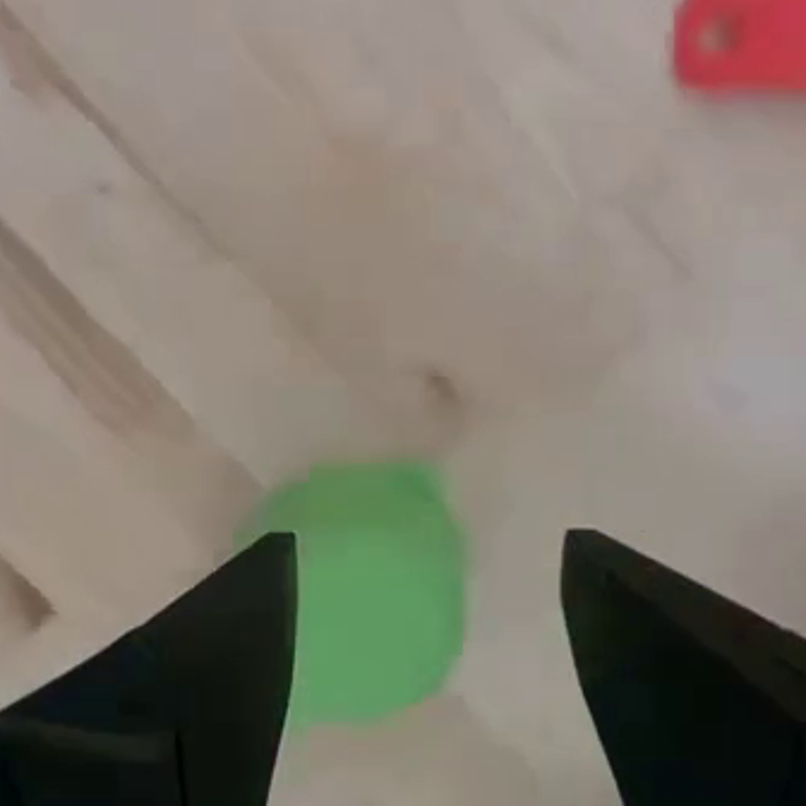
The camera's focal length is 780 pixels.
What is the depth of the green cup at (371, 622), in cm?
25.4
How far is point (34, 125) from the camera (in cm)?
23.6
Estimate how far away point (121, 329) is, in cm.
25.6
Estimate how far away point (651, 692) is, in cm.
8.0
